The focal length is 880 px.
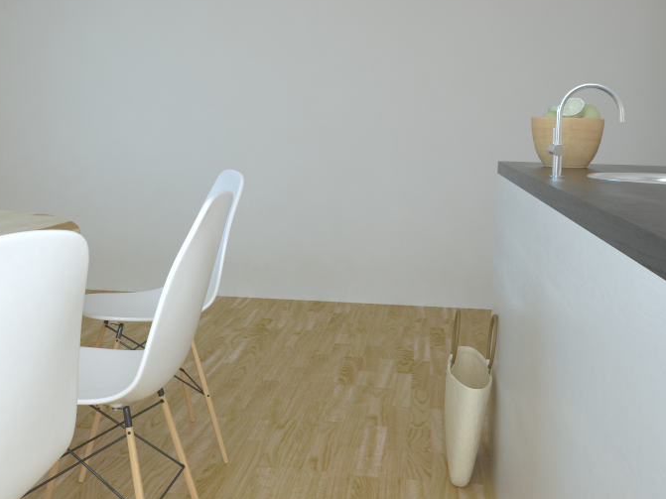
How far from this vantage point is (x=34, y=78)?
531 cm

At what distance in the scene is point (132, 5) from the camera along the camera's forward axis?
5.19 metres

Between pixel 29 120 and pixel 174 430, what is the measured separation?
3.72 meters

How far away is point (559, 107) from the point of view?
199 cm

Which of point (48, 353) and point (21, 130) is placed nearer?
point (48, 353)

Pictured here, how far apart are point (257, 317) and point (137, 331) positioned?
693 mm

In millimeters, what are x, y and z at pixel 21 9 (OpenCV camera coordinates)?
(-1904, -1466, 5262)

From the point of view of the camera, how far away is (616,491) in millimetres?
1048

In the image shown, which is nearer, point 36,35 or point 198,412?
point 198,412

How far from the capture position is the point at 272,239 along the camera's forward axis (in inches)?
208

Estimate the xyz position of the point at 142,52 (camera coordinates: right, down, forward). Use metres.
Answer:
(-1.15, -1.19, 5.22)

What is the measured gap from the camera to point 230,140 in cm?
524

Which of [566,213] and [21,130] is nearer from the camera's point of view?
[566,213]

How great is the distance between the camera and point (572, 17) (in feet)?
16.2

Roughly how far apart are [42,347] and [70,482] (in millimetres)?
1479

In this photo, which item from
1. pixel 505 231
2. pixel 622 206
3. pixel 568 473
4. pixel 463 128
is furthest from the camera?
pixel 463 128

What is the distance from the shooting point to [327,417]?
3221 mm

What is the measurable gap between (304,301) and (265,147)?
95cm

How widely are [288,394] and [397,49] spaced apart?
7.91 ft

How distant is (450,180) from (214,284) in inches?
107

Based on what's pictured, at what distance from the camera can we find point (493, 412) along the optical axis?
2759 millimetres

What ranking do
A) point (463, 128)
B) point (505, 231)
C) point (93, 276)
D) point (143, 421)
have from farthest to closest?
point (93, 276) > point (463, 128) > point (143, 421) > point (505, 231)

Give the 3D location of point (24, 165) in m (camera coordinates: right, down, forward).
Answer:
(-1.91, -0.52, 5.40)
